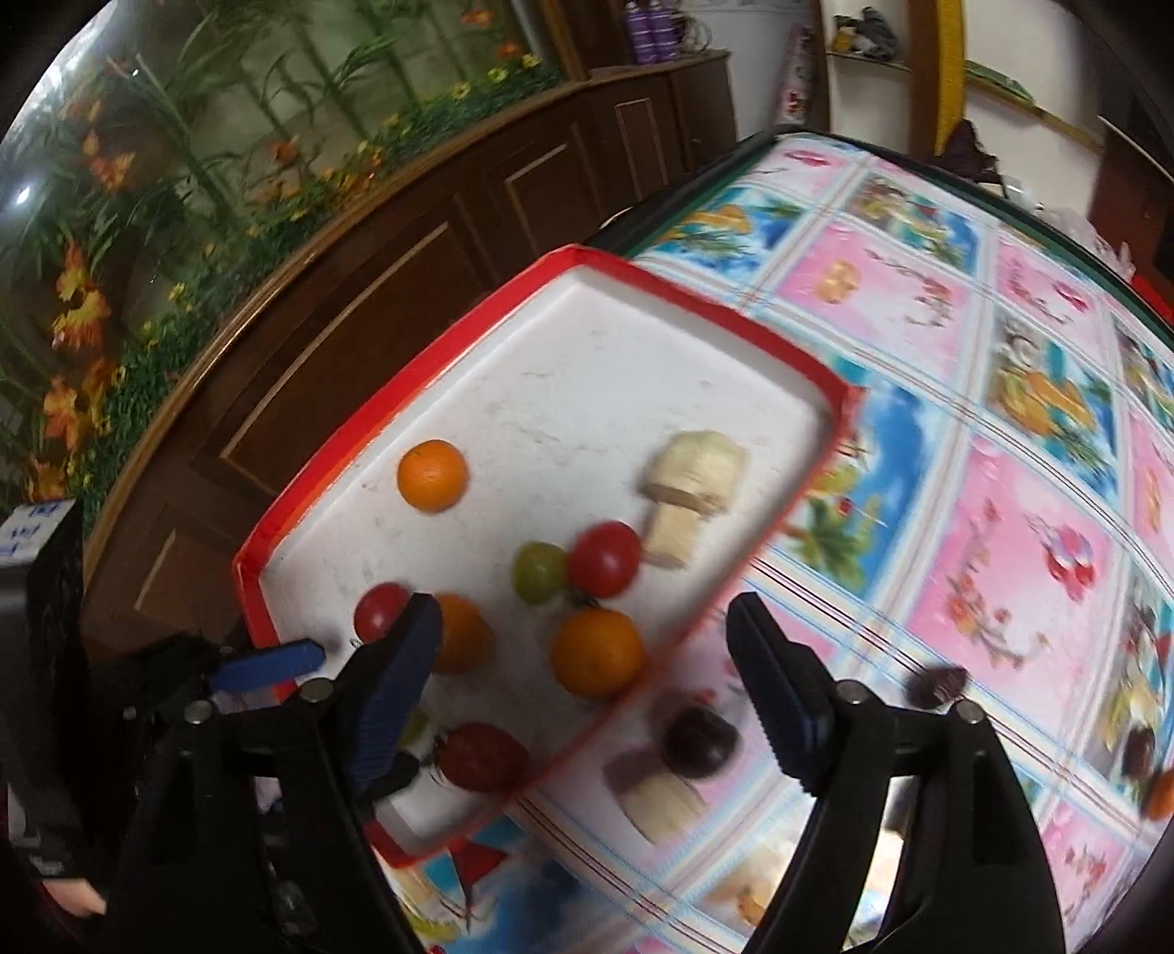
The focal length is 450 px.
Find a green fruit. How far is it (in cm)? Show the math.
Pixel: (540, 564)
Opposite edges: (539, 541), (539, 603)
Size in pixels = 603 - 541 = 62 px
Real size ≈ 2.5 cm
Distance = focal length × real size / size in pixels = 450 × 2.5 / 62 = 18.1 cm
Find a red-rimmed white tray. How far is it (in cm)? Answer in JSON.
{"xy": [564, 382], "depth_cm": 24.1}
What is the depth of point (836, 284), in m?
0.241
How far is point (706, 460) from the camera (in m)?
0.168
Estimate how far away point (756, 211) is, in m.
0.284
